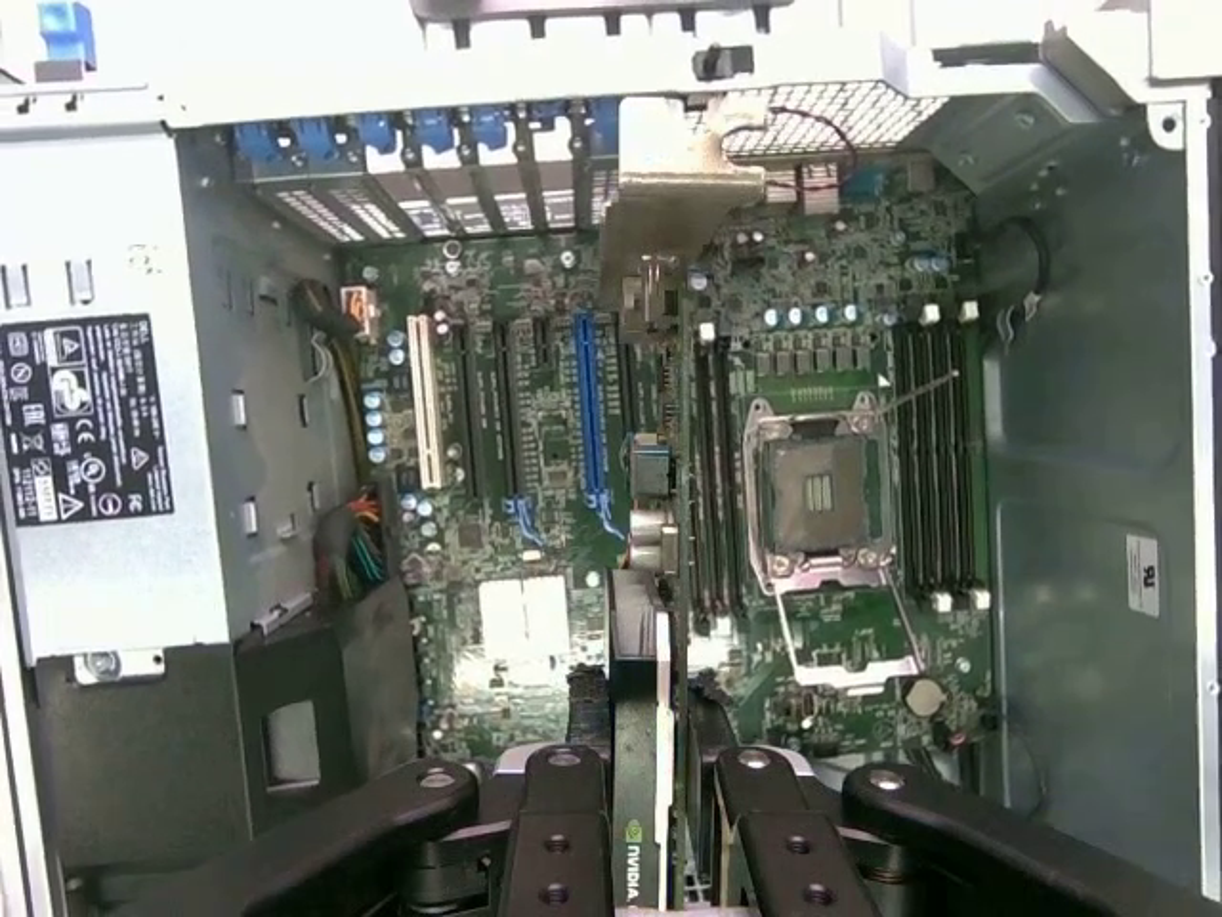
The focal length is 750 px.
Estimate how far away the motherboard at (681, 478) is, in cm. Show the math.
True size: about 30.6 cm
Opposite edges: (394, 503), (982, 453)
Size in the image = sqrt((982 - 394)^2 + (503 - 453)^2) = 590 px
Depth = focal length * true size / size in the image = 750 * 30.6 / 590 = 38.9 cm
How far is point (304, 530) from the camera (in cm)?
31.4
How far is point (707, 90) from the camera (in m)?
0.23
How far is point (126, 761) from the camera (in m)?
0.24
